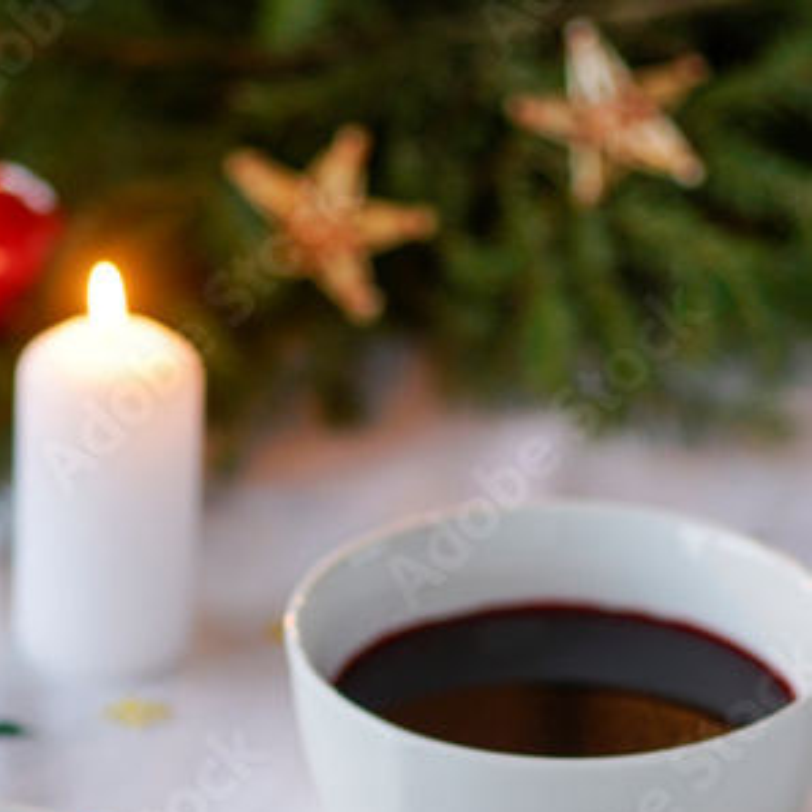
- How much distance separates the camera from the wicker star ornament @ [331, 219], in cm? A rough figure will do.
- roughly 84cm
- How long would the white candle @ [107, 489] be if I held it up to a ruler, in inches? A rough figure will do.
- roughly 4in
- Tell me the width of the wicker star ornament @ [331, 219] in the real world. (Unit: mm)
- roughly 59mm
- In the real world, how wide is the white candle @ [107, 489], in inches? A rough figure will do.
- roughly 2in
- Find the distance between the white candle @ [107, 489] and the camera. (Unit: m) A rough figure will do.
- roughly 0.75m
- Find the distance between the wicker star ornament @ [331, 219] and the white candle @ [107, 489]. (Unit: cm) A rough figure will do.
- roughly 14cm
